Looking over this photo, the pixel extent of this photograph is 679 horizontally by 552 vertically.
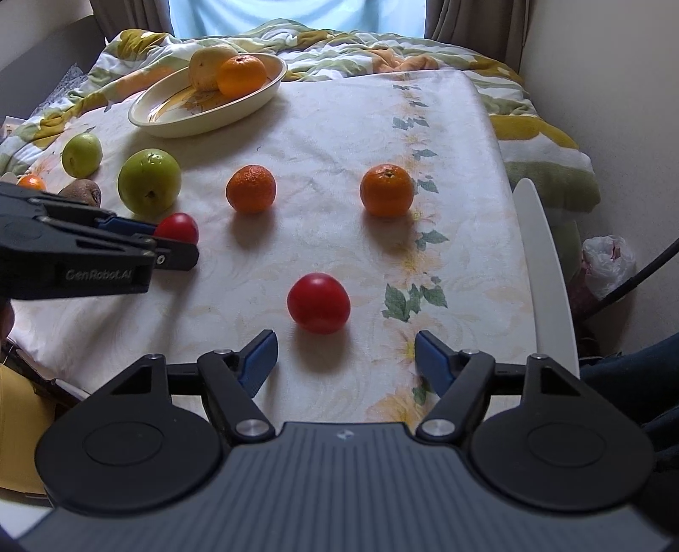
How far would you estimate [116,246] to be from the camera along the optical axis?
0.374ft

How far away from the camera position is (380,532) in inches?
1.26

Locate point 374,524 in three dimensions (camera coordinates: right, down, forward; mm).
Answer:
(4, 38, 34)

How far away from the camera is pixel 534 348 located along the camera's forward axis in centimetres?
14.4

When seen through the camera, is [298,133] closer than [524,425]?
No

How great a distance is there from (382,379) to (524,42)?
55.37 inches

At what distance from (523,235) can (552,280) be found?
0.048 m

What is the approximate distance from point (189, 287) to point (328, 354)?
9.8cm

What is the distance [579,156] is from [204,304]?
0.574 m

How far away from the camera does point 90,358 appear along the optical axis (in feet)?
0.485

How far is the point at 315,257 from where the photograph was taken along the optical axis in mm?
195

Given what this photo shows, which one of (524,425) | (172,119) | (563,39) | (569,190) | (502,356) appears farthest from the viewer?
(563,39)

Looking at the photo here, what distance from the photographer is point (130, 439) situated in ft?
0.144

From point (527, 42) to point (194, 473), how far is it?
1.447m

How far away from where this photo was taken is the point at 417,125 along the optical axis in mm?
282

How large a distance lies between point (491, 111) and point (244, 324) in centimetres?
75.7

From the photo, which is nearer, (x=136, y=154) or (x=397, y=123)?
(x=136, y=154)

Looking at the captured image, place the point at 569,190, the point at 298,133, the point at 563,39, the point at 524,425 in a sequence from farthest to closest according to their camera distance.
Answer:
the point at 563,39 → the point at 569,190 → the point at 298,133 → the point at 524,425

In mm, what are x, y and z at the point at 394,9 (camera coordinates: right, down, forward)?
(239, -1168, 1114)

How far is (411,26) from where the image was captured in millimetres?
1176

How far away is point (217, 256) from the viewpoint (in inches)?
7.70

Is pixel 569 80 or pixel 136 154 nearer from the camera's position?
pixel 136 154

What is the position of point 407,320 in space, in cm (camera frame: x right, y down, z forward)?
(3.5, 3.2, 16.7)
